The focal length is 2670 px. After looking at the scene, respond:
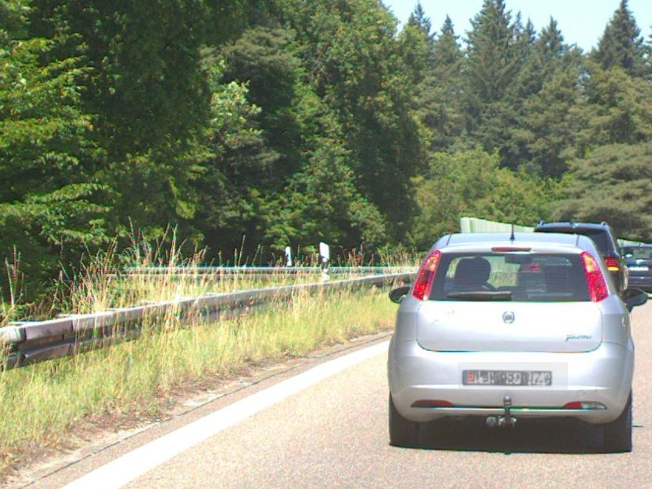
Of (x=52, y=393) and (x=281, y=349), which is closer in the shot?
(x=52, y=393)

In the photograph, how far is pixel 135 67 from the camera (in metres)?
42.0

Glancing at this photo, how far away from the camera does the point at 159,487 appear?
15350 millimetres

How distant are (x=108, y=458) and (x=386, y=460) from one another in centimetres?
180

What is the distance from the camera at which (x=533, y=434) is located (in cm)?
1692

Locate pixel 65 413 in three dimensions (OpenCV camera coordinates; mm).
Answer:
(-1755, 1126, 17976)

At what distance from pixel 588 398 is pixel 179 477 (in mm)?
2706

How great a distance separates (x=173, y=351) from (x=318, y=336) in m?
8.29

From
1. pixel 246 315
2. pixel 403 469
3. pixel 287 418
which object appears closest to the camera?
pixel 403 469

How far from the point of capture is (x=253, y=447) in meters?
18.1

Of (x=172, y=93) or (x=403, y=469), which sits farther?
(x=172, y=93)

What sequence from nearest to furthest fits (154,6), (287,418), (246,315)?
(287,418)
(246,315)
(154,6)

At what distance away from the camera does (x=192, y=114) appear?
4298 cm

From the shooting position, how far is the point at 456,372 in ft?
55.1

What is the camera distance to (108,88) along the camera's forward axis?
4341 centimetres

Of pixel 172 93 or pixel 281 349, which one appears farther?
pixel 172 93

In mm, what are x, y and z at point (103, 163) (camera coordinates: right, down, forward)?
(-3574, -1302, 42901)

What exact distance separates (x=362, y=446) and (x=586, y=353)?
7.11 feet

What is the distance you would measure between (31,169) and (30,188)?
1.61 metres

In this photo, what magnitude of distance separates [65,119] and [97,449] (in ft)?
63.6

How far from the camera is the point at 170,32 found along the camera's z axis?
41970 mm

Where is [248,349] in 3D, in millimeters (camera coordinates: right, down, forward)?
(-776, 1031, 26489)

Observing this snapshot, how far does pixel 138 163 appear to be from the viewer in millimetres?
42996
